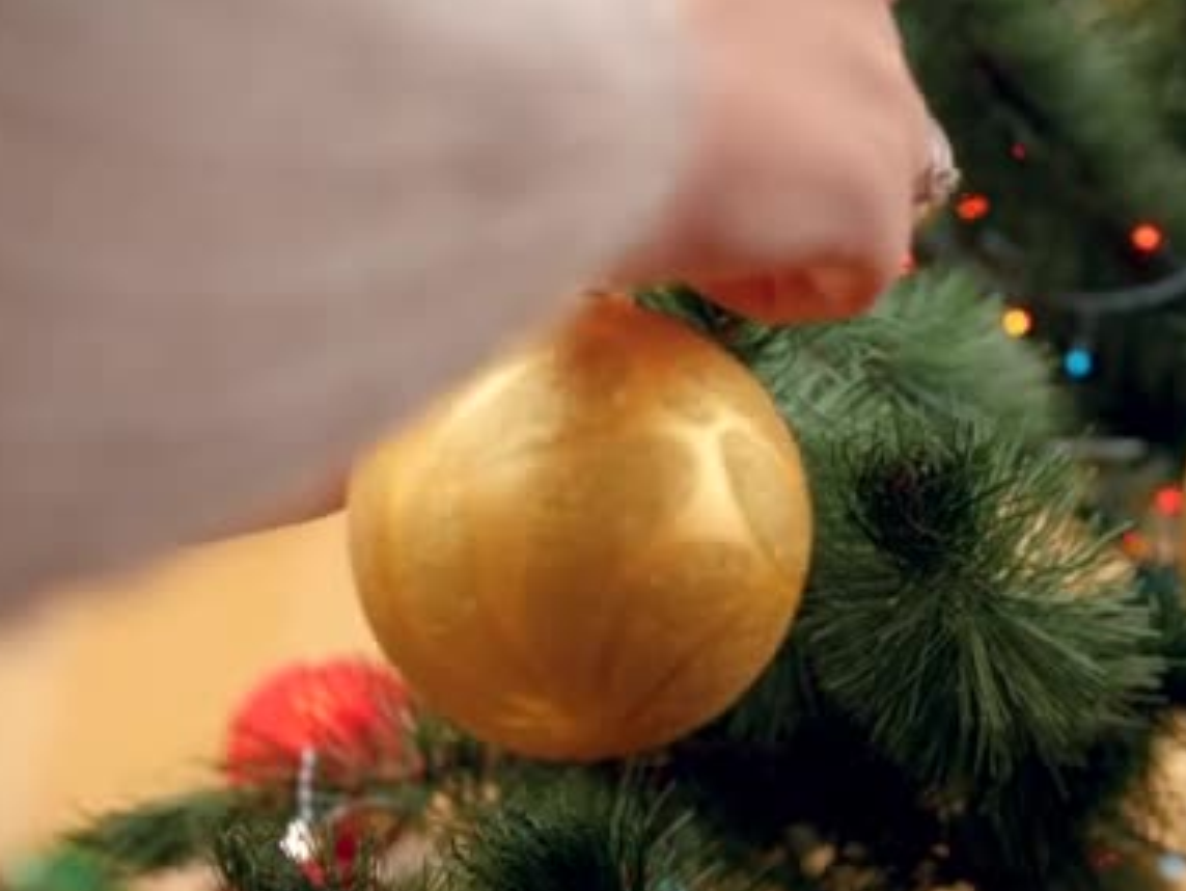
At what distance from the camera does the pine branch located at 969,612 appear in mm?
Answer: 620
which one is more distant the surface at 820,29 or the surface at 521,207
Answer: surface at 820,29
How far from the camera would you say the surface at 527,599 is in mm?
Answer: 593
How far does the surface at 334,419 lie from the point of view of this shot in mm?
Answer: 371
